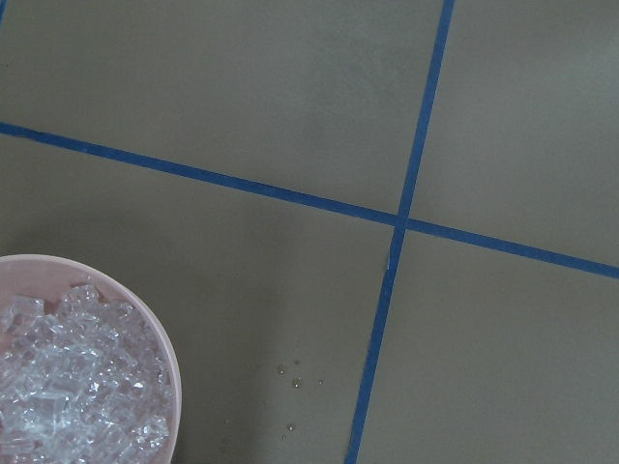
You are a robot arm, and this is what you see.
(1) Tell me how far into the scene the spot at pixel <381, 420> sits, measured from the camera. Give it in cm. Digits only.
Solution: 38.0
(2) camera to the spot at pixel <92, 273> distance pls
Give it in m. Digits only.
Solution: 0.294
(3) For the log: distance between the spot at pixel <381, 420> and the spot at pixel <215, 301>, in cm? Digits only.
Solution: 17.5
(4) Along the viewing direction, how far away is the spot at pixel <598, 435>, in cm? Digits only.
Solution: 38.3
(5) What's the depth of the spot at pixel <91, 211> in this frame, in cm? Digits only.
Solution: 39.4
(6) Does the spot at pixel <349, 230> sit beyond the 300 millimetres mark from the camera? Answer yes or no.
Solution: yes
